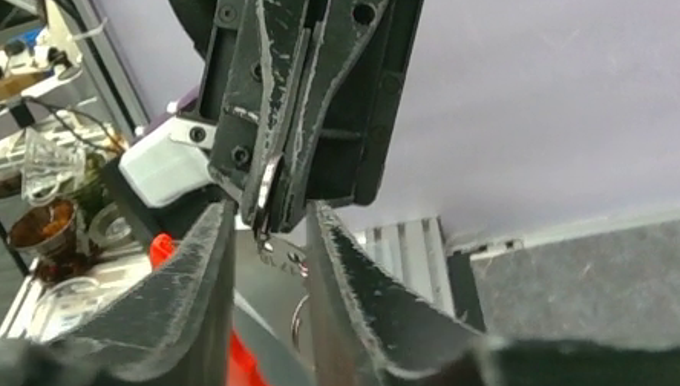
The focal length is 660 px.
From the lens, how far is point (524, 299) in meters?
0.710

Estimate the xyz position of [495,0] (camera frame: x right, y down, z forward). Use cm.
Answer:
(15.1, -18.8, 64.7)

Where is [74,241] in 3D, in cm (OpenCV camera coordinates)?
(-37.6, 6.8, 91.0)

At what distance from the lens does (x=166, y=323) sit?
0.279 ft

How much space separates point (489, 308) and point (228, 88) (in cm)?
54.5

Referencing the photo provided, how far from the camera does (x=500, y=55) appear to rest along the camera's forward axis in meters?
0.684

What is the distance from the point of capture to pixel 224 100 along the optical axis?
225 mm

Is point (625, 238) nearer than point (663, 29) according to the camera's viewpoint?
No

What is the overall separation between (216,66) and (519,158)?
58.4 centimetres

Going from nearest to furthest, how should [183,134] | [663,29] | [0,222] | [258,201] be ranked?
1. [258,201]
2. [183,134]
3. [663,29]
4. [0,222]

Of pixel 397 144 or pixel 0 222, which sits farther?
pixel 0 222

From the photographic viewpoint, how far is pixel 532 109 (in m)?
0.726

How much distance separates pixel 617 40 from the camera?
67.6cm

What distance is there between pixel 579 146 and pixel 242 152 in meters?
0.615

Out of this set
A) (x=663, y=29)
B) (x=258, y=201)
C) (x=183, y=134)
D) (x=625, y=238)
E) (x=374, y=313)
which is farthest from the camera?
(x=625, y=238)

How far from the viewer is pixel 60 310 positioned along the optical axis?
86.5 cm

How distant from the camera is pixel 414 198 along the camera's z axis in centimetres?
80.6

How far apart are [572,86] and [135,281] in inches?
23.36

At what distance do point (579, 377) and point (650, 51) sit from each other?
0.729m

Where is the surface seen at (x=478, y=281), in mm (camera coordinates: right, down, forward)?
(148, 94, 743)

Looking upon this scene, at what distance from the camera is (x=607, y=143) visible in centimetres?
75.6

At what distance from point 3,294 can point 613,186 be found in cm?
211.3

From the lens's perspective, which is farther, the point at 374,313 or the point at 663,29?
the point at 663,29
